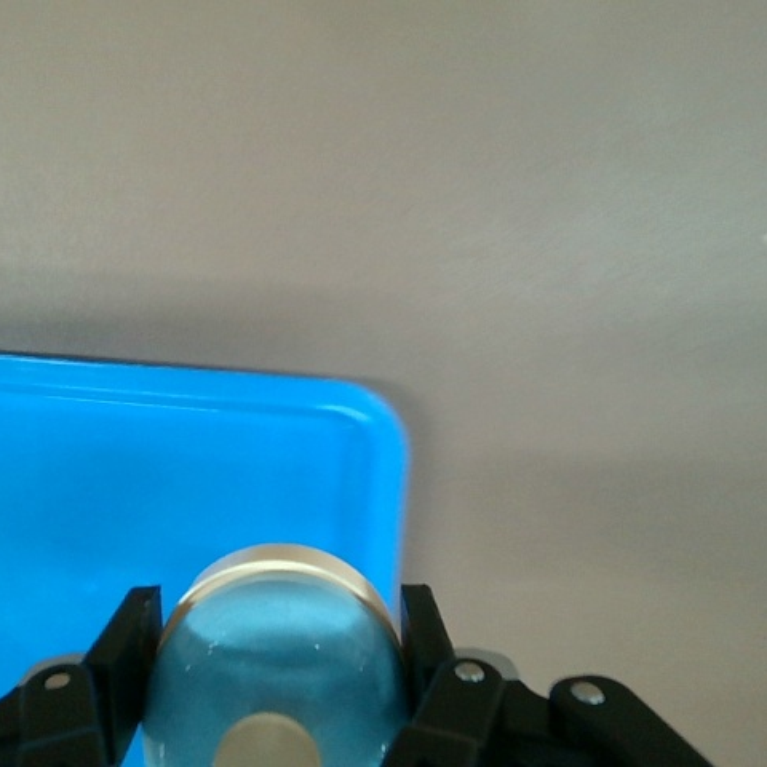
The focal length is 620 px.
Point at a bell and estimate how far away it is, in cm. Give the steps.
Pixel: (278, 655)
Endpoints: (157, 655), (401, 655)
Apparent size = 401 - 157 = 244 px
Physical size: about 5.2 cm
Depth = focal length * physical size / apparent size = 620 * 5.2 / 244 = 13.2 cm
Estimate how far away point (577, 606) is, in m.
0.331
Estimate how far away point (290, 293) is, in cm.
31.4
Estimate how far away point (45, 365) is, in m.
0.288
